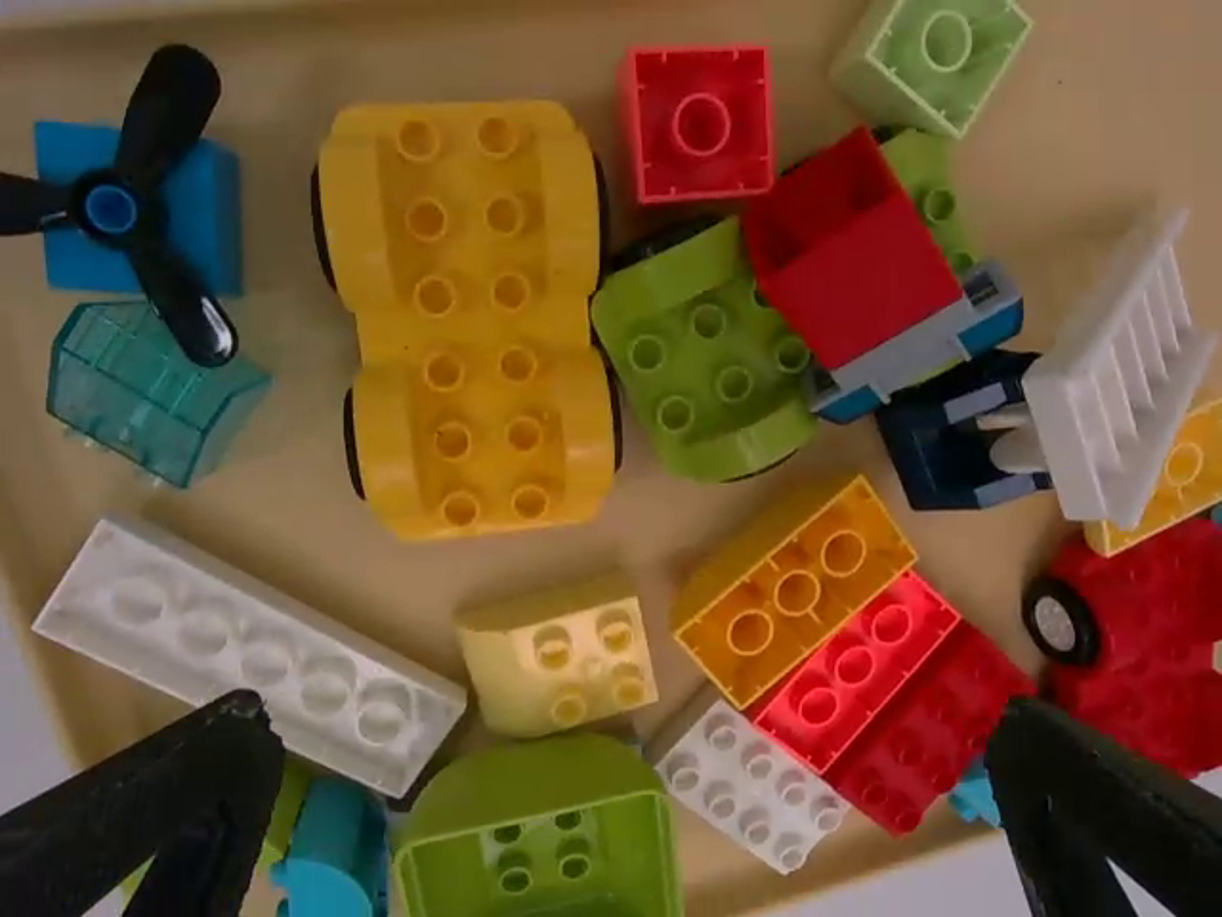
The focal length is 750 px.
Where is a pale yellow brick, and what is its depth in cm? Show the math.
Location: (558, 656)
Endpoints: (471, 679), (646, 637)
Size in pixels = √((646 - 471)² + (679 - 637)²) = 180 px
Real size ≈ 4.7 cm
Distance = focal length × real size / size in pixels = 750 × 4.7 / 180 = 19.6 cm
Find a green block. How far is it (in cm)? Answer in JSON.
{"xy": [535, 839], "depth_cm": 20.4}
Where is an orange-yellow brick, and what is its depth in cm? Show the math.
Location: (793, 593)
Endpoints: (696, 660), (881, 501)
Size in pixels = √((881 - 696)² + (660 - 501)²) = 244 px
Real size ≈ 6.6 cm
Distance = focal length × real size / size in pixels = 750 × 6.6 / 244 = 20.3 cm
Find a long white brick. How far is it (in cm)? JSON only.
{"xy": [251, 652], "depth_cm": 18.1}
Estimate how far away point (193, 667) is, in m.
0.178
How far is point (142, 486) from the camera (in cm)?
18.2
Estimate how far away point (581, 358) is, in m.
0.174
